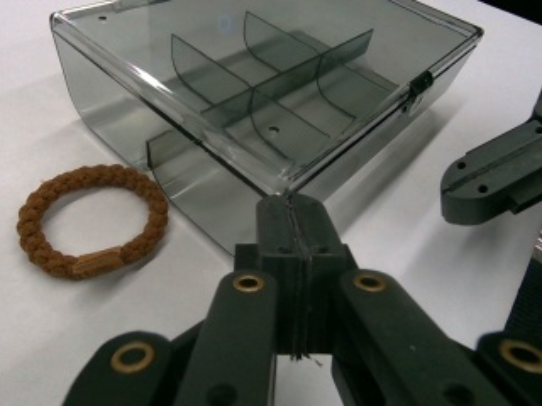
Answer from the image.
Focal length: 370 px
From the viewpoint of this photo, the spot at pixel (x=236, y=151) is 112 mm away.
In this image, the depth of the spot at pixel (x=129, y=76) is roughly 126 mm.
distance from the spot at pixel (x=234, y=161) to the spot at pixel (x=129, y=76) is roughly 53 mm
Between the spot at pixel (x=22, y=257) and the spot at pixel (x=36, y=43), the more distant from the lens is the spot at pixel (x=36, y=43).
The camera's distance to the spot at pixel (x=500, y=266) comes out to 168 mm.
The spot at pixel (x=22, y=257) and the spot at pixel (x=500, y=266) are 194 mm apart.
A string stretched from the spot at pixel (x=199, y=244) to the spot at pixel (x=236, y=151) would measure 49 mm.
